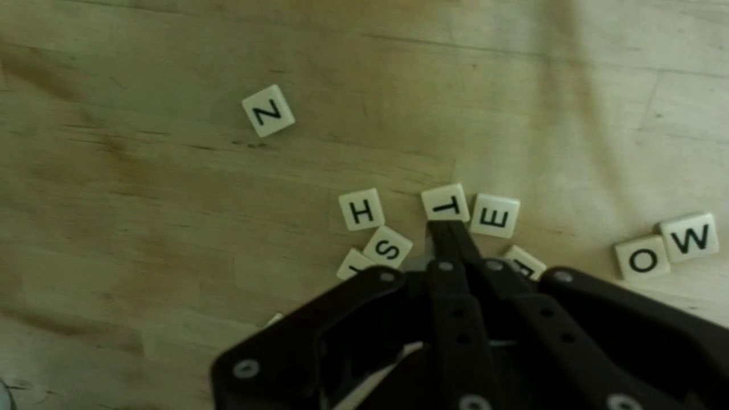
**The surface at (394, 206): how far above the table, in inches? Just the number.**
0.0

